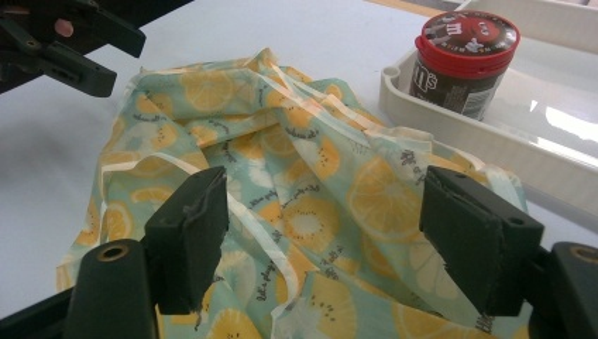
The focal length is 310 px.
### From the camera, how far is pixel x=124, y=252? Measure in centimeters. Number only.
6.4

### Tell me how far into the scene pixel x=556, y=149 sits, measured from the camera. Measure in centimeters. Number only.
23.8

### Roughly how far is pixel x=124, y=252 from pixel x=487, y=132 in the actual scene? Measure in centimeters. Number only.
22.8

